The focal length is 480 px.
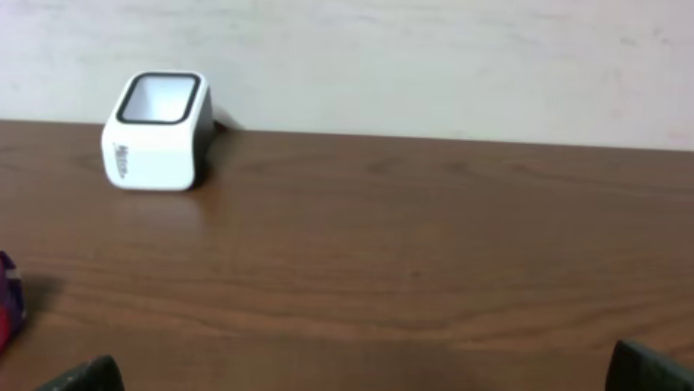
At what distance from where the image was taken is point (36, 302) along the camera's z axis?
1.115 ft

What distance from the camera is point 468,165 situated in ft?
1.781

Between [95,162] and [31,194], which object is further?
[95,162]

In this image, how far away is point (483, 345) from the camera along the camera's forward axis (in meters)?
0.311

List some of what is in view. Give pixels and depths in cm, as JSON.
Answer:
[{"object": "pale wall", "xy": [508, 27], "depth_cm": 53.2}]

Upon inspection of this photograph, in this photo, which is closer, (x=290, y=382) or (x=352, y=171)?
(x=290, y=382)

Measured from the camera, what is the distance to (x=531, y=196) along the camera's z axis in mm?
485

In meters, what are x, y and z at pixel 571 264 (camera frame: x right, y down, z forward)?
(0.185, 0.057, 0.388)

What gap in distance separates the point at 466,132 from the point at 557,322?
1.027 ft

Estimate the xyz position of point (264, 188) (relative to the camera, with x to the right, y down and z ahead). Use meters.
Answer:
(-0.083, -0.006, 0.487)

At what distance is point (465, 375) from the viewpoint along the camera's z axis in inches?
11.40

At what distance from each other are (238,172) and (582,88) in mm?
405

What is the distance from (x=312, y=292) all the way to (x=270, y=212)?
11.9 centimetres

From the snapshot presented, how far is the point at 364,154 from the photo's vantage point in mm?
561

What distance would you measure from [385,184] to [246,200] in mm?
142

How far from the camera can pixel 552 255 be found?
398mm

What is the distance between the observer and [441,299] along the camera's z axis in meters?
0.348

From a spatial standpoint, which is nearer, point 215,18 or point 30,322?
point 30,322
